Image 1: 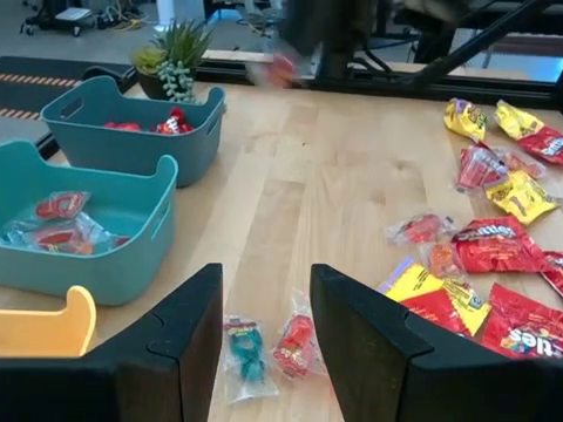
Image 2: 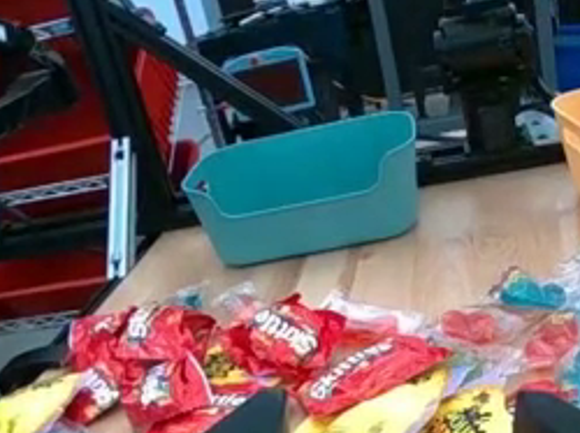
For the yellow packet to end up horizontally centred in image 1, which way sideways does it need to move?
Left.

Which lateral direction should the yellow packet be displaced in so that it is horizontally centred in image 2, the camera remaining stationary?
Right.

